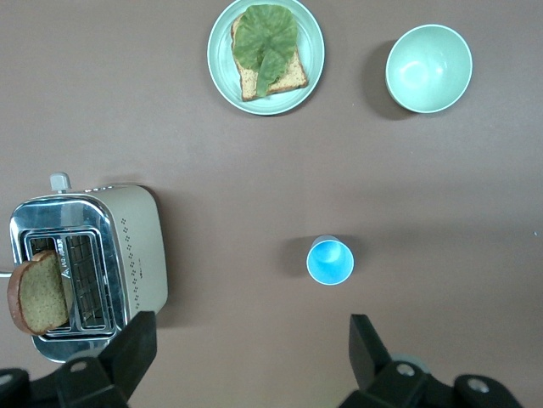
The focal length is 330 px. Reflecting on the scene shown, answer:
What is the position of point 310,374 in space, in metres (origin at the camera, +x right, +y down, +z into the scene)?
(0.075, 0.338, 0.664)

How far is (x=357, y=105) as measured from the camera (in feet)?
1.917

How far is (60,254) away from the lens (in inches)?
18.05

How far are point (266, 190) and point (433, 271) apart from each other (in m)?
0.352

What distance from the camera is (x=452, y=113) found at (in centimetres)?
58.0

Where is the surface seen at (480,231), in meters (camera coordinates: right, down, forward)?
(0.385, 0.045, 0.609)

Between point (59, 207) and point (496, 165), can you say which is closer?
point (59, 207)

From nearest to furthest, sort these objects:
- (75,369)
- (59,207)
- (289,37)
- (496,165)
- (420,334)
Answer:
1. (75,369)
2. (59,207)
3. (289,37)
4. (496,165)
5. (420,334)

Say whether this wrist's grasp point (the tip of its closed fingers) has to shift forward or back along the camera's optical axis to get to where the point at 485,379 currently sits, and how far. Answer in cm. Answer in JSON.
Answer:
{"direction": "back", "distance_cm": 6.6}

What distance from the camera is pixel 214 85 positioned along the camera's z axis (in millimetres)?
588

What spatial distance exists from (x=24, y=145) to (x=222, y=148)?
379 millimetres

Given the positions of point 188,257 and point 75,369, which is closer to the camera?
point 75,369

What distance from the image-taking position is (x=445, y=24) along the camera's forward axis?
1.834 feet

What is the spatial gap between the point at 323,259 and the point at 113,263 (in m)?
0.358

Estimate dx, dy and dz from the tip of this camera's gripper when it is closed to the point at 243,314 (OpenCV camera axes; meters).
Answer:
(-0.051, 0.150, 0.487)

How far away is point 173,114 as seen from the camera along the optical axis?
1.963 ft

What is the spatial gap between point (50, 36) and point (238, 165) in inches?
16.05

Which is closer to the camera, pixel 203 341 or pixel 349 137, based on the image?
pixel 349 137

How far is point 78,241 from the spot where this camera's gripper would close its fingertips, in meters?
0.402

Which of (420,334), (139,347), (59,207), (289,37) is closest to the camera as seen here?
(139,347)

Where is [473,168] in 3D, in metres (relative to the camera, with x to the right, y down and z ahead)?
(0.363, -0.071, 0.592)

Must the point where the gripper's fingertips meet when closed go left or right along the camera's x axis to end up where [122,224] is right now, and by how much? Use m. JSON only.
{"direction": "left", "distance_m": 0.211}

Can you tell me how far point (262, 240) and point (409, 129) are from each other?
335mm

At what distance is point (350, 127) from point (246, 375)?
20.90 inches

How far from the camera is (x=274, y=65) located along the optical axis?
0.543 metres

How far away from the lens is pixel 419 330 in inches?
25.26

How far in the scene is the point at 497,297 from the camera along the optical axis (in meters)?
0.626
